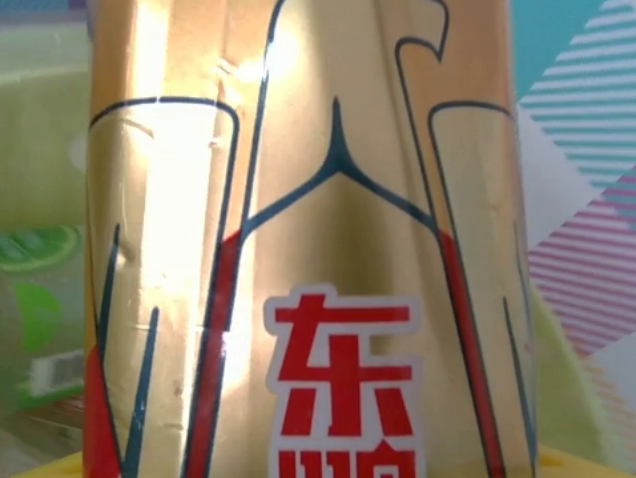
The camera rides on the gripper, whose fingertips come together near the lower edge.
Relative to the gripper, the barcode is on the left.
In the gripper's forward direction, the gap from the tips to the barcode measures 80 mm.
